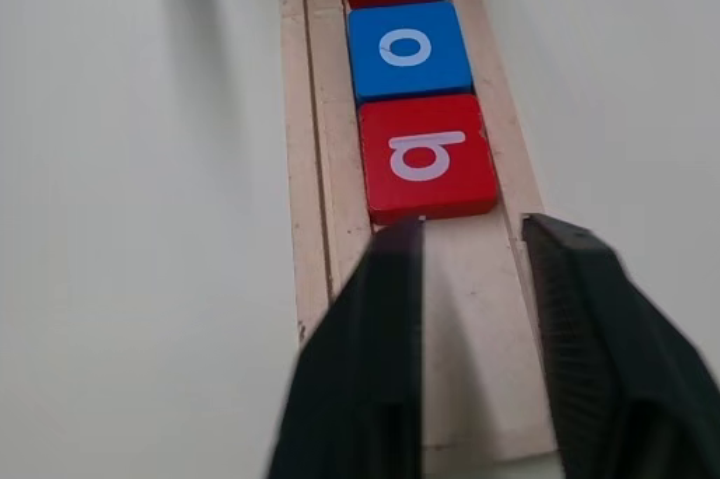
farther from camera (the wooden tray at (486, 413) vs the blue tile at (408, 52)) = blue tile
